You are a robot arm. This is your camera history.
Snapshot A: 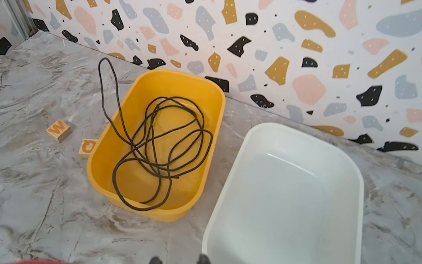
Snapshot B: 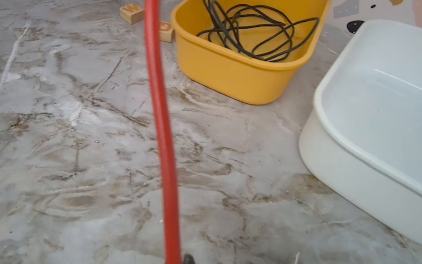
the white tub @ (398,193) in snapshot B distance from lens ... 194 millimetres
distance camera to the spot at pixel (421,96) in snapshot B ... 347 millimetres
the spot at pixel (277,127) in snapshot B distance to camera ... 285 millimetres
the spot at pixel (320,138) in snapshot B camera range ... 216 millimetres
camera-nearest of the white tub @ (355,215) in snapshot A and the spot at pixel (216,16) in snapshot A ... The white tub @ (355,215) in snapshot A
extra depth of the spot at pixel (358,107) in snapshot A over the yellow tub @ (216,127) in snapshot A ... 89 millimetres
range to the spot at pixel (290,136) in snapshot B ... 279 millimetres
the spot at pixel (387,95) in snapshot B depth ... 342 millimetres
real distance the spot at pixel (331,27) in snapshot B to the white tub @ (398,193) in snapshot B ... 340 millimetres
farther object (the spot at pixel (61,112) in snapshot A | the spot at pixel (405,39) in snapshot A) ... The spot at pixel (61,112) in snapshot A
